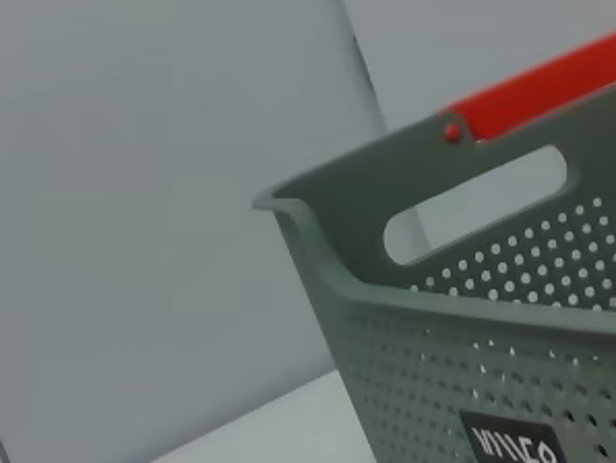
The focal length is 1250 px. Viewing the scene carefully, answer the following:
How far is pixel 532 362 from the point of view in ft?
1.34

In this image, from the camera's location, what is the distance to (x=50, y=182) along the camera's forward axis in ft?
2.88

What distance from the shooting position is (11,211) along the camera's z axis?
869mm

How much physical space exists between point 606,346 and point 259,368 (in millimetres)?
589

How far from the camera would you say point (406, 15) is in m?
0.90

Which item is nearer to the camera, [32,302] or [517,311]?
[517,311]

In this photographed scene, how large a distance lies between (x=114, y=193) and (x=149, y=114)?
6.3cm

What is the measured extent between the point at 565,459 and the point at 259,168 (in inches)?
21.48

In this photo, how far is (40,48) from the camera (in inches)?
34.21

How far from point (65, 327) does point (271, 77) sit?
24.1 cm

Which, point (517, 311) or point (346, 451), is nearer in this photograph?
point (517, 311)

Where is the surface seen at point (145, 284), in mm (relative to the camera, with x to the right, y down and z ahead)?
(-118, 39, 909)

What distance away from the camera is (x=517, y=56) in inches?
32.62

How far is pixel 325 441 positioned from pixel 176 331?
163mm

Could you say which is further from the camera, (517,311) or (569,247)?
(569,247)

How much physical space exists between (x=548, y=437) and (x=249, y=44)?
1.837 feet

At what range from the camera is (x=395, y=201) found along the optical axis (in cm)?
61.9

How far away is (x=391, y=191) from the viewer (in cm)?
61.8

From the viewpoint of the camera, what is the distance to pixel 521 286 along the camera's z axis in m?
0.65

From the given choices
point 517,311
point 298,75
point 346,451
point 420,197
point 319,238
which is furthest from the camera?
point 298,75

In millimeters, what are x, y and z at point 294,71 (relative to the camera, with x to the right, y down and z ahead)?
(-10, -121, 943)

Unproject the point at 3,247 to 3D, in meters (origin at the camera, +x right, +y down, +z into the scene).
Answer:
(-0.215, 0.011, 0.868)

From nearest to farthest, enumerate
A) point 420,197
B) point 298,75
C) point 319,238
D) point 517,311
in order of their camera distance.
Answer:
point 517,311 < point 319,238 < point 420,197 < point 298,75
